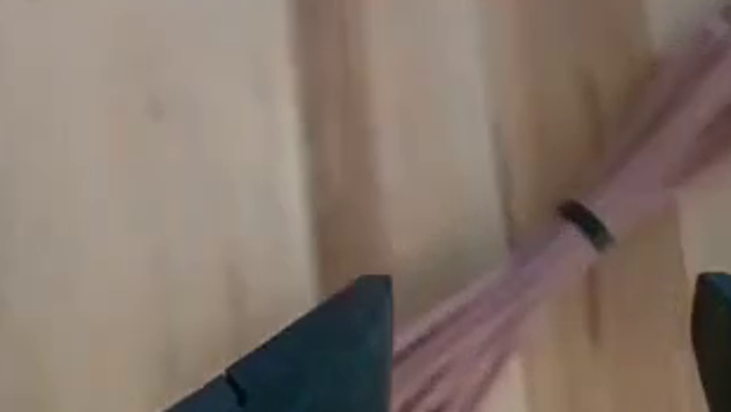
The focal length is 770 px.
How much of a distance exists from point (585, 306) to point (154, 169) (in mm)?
100

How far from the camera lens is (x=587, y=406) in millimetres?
170

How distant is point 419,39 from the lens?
0.579 ft

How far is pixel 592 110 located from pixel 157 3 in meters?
0.102

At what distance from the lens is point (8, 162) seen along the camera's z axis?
0.558 feet

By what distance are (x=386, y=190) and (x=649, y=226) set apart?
62 millimetres

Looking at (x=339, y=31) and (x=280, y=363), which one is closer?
(x=280, y=363)

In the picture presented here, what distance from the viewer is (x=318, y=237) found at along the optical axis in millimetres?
171

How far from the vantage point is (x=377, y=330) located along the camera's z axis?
9.1 cm

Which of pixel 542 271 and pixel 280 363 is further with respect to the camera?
pixel 542 271

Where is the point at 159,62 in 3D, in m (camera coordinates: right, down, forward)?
(-0.044, -0.031, 0.173)

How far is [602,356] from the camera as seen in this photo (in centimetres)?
17.1

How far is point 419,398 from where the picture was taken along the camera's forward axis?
0.537 feet

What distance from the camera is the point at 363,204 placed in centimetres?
17.2

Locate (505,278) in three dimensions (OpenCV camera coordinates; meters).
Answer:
(0.032, 0.016, 0.170)

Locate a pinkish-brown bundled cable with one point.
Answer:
(592, 226)

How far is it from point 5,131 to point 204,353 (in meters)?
0.062
